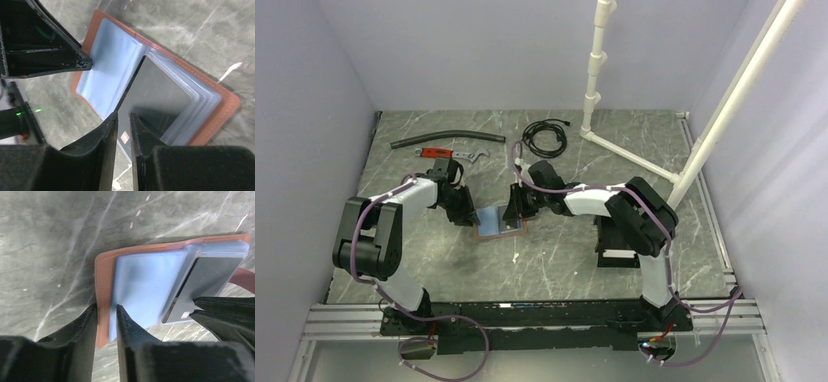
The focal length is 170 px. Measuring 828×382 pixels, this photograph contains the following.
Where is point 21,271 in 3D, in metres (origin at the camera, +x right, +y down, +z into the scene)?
(-0.068, -0.010, 0.104)

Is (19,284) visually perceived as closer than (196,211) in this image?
Yes

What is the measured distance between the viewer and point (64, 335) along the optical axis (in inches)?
3.12

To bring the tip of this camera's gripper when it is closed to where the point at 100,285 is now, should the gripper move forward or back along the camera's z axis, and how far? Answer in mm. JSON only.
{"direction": "back", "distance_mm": 19}

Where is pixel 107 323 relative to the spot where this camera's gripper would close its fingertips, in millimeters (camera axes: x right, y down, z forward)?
(-1, 15, 8)

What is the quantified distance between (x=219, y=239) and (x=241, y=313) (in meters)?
0.07

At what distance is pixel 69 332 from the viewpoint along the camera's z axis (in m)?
0.08

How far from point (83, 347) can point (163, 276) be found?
88 millimetres

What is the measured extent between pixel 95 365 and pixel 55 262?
6.72 inches

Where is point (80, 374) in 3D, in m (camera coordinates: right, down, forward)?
(-0.024, 0.044, 0.084)

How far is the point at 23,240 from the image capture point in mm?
94

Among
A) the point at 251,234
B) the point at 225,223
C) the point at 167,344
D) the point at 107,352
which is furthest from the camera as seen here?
the point at 107,352

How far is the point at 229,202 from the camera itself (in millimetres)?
142

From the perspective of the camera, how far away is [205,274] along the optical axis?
160mm

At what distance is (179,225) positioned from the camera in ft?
0.44

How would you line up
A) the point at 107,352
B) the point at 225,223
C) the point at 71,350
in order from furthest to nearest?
the point at 107,352 > the point at 225,223 > the point at 71,350

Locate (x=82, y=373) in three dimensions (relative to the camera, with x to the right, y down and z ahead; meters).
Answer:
(-0.024, 0.046, 0.088)

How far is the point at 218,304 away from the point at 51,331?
15.6 centimetres

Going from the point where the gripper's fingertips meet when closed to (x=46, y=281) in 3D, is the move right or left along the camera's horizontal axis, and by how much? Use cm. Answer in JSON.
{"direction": "left", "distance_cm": 3.9}

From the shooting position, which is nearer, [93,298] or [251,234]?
[93,298]

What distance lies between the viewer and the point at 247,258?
210 millimetres

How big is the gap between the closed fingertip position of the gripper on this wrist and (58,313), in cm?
4.2

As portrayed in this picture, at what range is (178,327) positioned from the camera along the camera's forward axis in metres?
0.26

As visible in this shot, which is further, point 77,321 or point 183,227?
point 183,227

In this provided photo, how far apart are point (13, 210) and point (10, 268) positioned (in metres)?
0.04

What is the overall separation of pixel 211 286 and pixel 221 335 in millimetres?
48

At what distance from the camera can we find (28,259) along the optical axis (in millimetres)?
102
